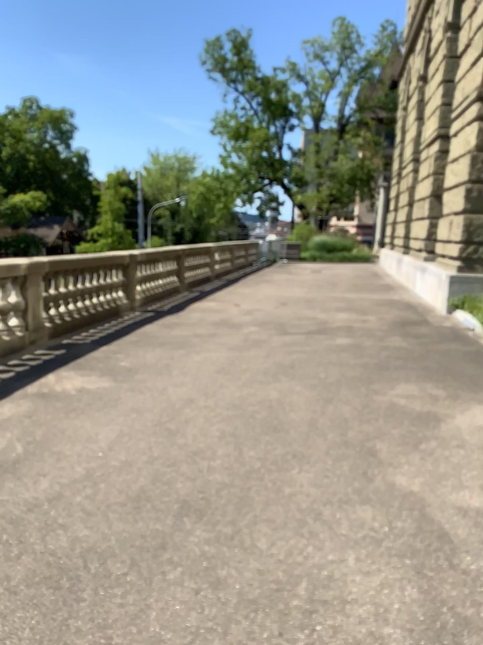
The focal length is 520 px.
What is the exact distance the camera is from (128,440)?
362 cm

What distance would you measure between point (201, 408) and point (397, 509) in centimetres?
195

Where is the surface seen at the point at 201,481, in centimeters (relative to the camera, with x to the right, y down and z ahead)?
(-23, 96, 305)

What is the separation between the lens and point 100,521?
2.63 metres

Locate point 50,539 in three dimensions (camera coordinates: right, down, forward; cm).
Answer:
(-90, 106, 249)

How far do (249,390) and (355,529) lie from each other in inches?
90.3

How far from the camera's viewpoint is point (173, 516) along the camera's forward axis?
106 inches

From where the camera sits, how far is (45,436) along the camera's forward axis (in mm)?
3693

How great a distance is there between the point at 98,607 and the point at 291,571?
0.81m

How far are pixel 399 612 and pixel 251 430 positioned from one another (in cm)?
187

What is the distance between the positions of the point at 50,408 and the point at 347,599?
121 inches

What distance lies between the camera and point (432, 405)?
4242mm

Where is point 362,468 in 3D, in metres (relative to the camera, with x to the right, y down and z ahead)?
(0.75, 0.94, 3.22)

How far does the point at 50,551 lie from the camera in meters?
2.40

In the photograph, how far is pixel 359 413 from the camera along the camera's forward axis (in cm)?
413

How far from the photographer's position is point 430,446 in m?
3.53

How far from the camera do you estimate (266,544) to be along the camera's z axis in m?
2.46
